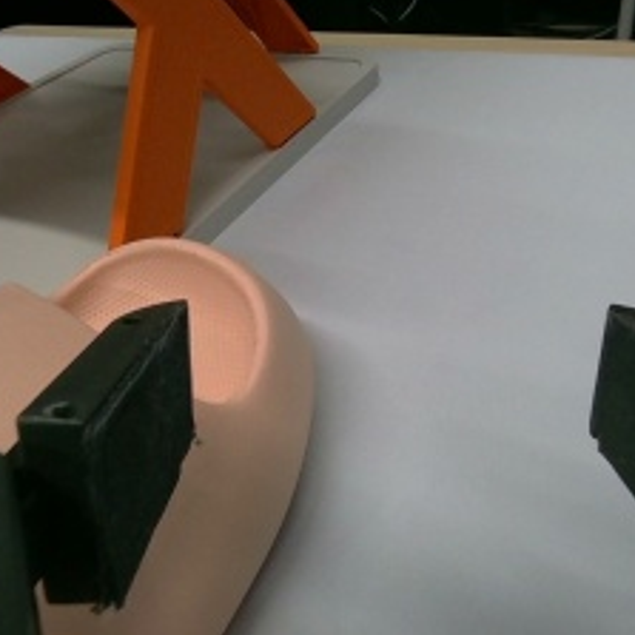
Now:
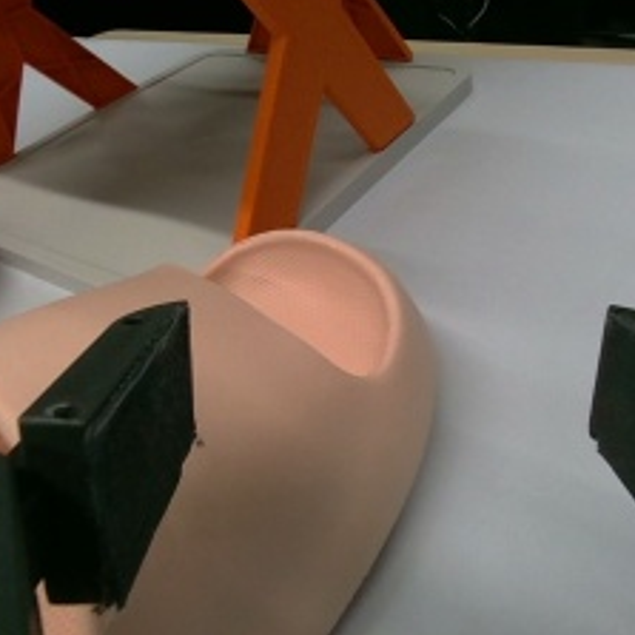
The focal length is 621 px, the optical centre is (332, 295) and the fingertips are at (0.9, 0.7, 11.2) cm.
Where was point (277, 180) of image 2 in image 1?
[155, 184]
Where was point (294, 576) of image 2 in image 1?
out of view
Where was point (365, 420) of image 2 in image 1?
[226, 448]
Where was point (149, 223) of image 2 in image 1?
[26, 234]
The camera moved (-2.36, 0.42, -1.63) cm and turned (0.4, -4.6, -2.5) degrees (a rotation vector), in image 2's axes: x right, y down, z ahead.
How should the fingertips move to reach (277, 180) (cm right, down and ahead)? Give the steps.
Same point in image 1: (155, 184)
Lens distortion: small
Without the rotation = (155, 184) rotated by (-0.4, 4.6, 2.5) degrees = (213, 184)
Disparity in x = 213 - 277 = -64 px
Pixels from centre = 213 - 332 = -119 px
Depth = (focal length · move right - pixels from centre · move ahead) / disparity = (621 · (-2.36) - (-119) · (-1.63)) / (-64) = (-1465.56 - 193.97) / (-64) = -1659.53 / (-64) = 25.9 cm
Right of the camera = (x - centre x) · depth / focal length = (277 - 332) · 25.9 / 621 = -2.3 cm
Down from the camera = (y - centre y) · depth / focal length = (180 - 295) · 25.9 / 621 = -4.8 cm
From the fingertips = (right, down, depth) - fingertips = (-2.3, -4.8, 25.9) - (0.9, 0.7, 11.2) = (-3.2, -5.5, 14.7) cm
Between the fingers? no
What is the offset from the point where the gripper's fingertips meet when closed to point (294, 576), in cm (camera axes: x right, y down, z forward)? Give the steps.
Same point in image 1: out of view, so can't triangulate
Depth by eye ≈ 13.1 cm
Right of the camera = (x - centre x) · depth / focal length = (294 - 332) · 13.1 / 621 = -0.8 cm
Down from the camera = (y - centre y) · depth / focal length = (576 - 295) · 13.1 / 621 = 5.9 cm
From the fingertips = (right, down, depth) - fingertips = (-0.8, 5.9, 13.1) - (0.9, 0.7, 11.2) = (-1.7, 5.2, 1.9) cm
Between the fingers? no
